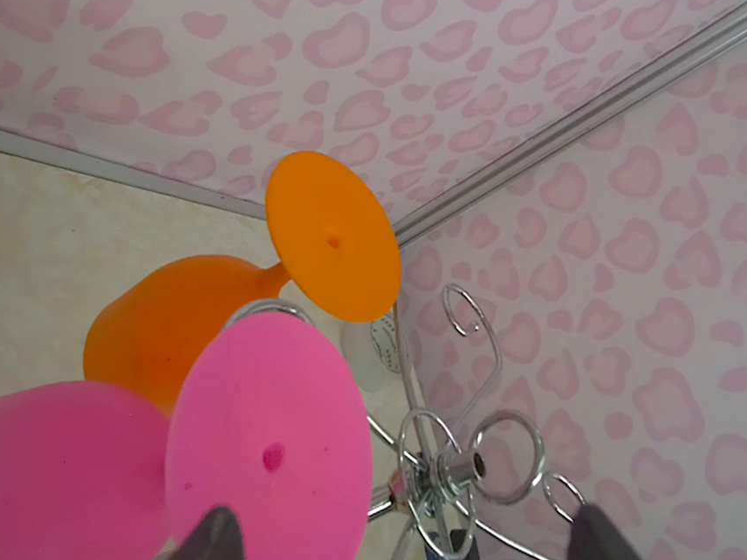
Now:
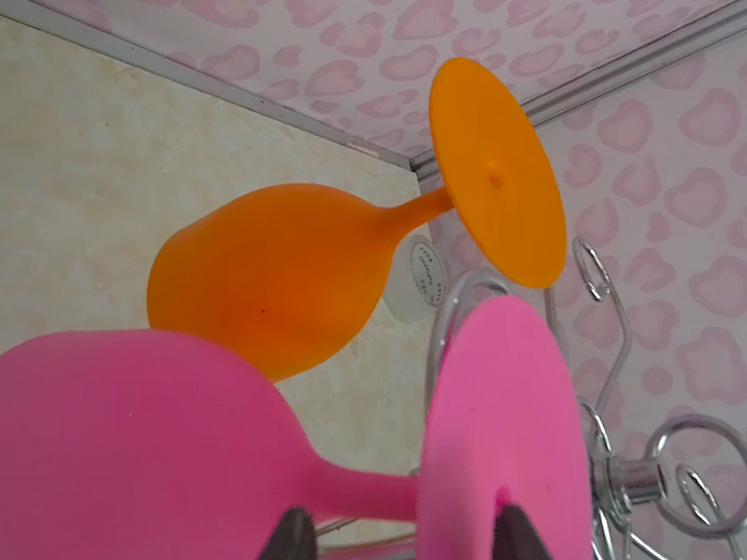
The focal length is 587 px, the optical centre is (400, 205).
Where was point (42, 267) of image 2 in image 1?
[11, 361]
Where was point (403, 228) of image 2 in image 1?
[278, 282]
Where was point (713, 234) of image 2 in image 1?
[652, 278]
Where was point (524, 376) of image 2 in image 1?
[291, 368]
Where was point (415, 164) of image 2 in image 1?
hidden
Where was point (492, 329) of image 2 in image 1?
[253, 334]
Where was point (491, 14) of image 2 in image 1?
[420, 101]
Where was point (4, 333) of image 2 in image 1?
out of view
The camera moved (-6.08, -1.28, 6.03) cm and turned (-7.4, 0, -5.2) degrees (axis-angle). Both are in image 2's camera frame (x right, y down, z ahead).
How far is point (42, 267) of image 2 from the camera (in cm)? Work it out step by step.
Same point in image 1: (11, 361)
Lens distortion: small, but non-square pixels can throw off triangulation
Depth ~ 38.9 cm
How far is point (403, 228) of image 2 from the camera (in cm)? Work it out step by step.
Same point in image 1: (278, 282)
Lens distortion: small
Without the rotation = (278, 282) rotated by (7.4, 0, 5.2) degrees = (276, 195)
Parallax in x = 276 - 403 = -127 px
Pixels from centre = 276 - 400 = -124 px
Depth = (focal length * move right - pixels from centre * move ahead) / parallax = (587 * (-6.08) - (-124) * 6.03) / (-127) = (-3568.96 - (-747.72)) / (-127) = -2821.24 / (-127) = 22.2 cm
